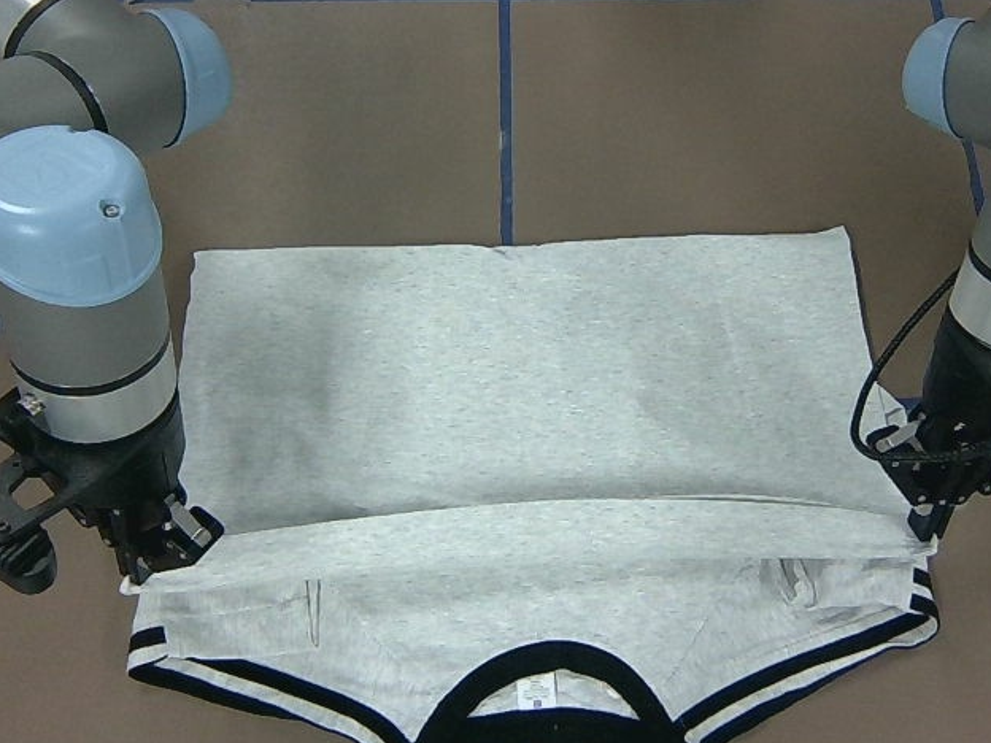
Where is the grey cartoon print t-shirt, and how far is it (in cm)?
(601, 505), 76.2 cm
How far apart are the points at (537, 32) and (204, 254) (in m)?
0.346
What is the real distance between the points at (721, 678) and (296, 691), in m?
0.291
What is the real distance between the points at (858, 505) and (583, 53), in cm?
45.4
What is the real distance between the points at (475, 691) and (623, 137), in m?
0.460
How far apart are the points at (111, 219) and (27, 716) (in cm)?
44.5
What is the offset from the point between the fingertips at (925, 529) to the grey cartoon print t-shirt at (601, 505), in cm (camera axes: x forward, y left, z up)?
-0.3, 22.6, 1.7
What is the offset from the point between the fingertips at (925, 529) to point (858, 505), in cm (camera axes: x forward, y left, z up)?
1.6, 4.3, 1.3
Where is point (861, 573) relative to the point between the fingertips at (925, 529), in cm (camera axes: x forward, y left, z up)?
0.7, 4.3, -3.3
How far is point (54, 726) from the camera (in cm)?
73.1
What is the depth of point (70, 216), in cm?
46.3
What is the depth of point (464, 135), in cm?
93.5
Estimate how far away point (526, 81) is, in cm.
96.4
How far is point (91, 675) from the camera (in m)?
0.748
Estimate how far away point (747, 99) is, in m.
0.964
